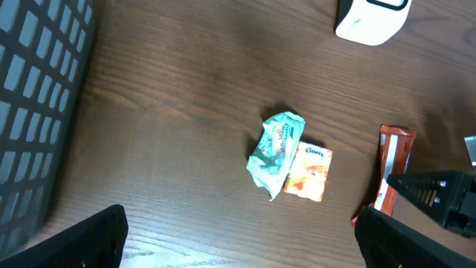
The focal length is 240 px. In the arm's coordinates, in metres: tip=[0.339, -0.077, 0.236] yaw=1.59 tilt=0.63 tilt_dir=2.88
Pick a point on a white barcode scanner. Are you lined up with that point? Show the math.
White barcode scanner: pixel (370, 18)
Spot straight below the gripper: (203, 184)
Error right in the image ≈ 0.228 m
Error up in the image ≈ 0.236 m
Image right, in the arm's axes = (cos(yaw), sin(yaw)) = (cos(1.59), sin(1.59)) = (-0.019, 1.000)
Image up, in the arm's axes = (-sin(yaw), cos(yaw)) = (-1.000, -0.019)
Move = error right × image right + error up × image up = 0.228 × (-0.019, 1.000) + 0.236 × (-1.000, -0.019) = (-0.240, 0.224) m
Target = tip + move = (0.339, -0.077) + (-0.240, 0.224) = (0.099, 0.147) m
Length of the move = √((-0.240)² + 0.224²) = 0.328 m
Lined up (within 0.02 m)? 0.328 ≥ 0.02, so no
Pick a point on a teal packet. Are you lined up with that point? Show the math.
Teal packet: pixel (268, 167)
Spot straight below the gripper: (203, 184)
Error right in the image ≈ 0.079 m
Error up in the image ≈ 0.024 m
Image right, in the arm's axes = (cos(yaw), sin(yaw)) = (cos(1.59), sin(1.59)) = (-0.019, 1.000)
Image up, in the arm's axes = (-sin(yaw), cos(yaw)) = (-1.000, -0.019)
Move = error right × image right + error up × image up = 0.079 × (-0.019, 1.000) + 0.024 × (-1.000, -0.019) = (-0.026, 0.079) m
Target = tip + move = (0.339, -0.077) + (-0.026, 0.079) = (0.313, 0.002) m
Length of the move = √((-0.026)² + 0.079²) = 0.083 m
Lined up (within 0.02 m)? 0.083 ≥ 0.02, so no
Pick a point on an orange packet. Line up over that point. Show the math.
Orange packet: pixel (397, 138)
Spot straight below the gripper: (203, 184)
Error right in the image ≈ 0.299 m
Error up in the image ≈ 0.071 m
Image right, in the arm's axes = (cos(yaw), sin(yaw)) = (cos(1.59), sin(1.59)) = (-0.019, 1.000)
Image up, in the arm's axes = (-sin(yaw), cos(yaw)) = (-1.000, -0.019)
Move = error right × image right + error up × image up = 0.299 × (-0.019, 1.000) + 0.071 × (-1.000, -0.019) = (-0.077, 0.298) m
Target = tip + move = (0.339, -0.077) + (-0.077, 0.298) = (0.262, 0.221) m
Length of the move = √((-0.077)² + 0.298²) = 0.308 m
Already lined up (within 0.02 m)? 0.308 ≥ 0.02, so no
